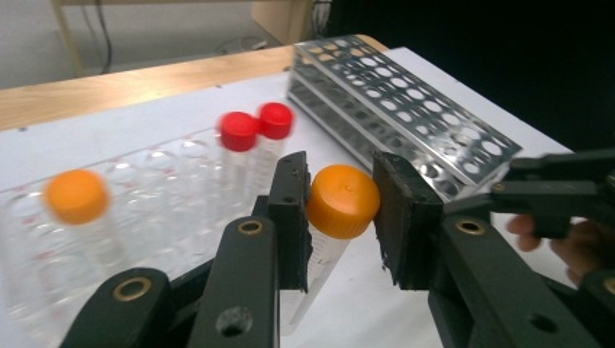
farther one between the orange-capped tube at pixel (x=344, y=196) and the red cap at pixel (x=276, y=112): red cap
the red cap at pixel (x=276, y=112) width across (millimetres): 17
